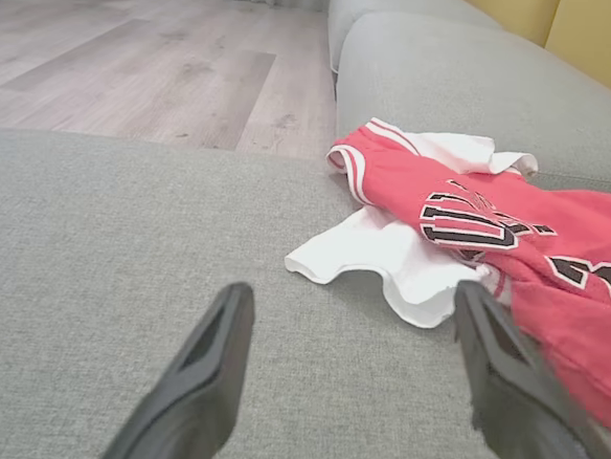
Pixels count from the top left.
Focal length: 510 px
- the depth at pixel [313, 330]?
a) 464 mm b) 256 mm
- b
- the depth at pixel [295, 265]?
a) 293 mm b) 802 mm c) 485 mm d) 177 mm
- a
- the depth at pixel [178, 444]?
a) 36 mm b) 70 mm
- b
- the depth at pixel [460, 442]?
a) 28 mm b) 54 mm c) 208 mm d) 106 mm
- c
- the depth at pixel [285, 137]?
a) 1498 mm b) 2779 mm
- a
